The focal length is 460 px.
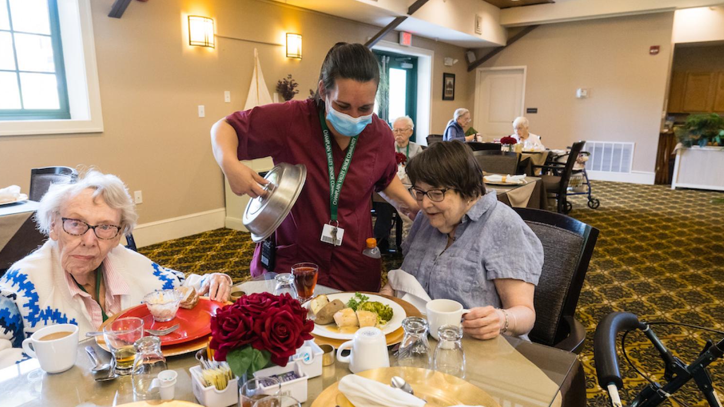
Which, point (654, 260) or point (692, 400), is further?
point (654, 260)

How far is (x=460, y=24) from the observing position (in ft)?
25.7

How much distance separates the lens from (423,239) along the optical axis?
164 cm

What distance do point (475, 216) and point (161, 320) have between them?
3.18 ft

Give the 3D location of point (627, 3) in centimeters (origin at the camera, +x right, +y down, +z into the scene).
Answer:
(457, -345, 795)

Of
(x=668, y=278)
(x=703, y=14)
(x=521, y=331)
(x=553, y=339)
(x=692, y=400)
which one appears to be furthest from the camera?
(x=703, y=14)

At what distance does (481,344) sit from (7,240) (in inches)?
99.4

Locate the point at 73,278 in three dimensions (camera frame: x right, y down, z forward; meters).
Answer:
(-0.84, 0.22, 1.32)

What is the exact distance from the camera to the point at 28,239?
2.48 meters

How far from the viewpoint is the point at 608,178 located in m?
9.02

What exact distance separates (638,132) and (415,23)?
485cm

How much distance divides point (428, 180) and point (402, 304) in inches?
16.5

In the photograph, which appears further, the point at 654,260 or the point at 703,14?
the point at 703,14

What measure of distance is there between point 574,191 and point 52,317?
660 cm

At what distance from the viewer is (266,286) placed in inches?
57.3

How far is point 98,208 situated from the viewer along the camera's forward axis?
135 cm

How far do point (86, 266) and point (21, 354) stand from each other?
0.31 meters

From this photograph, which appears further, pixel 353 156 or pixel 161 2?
pixel 161 2

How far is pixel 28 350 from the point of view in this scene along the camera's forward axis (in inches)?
40.1

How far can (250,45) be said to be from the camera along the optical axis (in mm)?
5195

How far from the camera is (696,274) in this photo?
3.88 m

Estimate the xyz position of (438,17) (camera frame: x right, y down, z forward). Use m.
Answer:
(1.17, -2.88, 7.08)

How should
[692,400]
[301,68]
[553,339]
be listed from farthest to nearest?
[301,68], [692,400], [553,339]
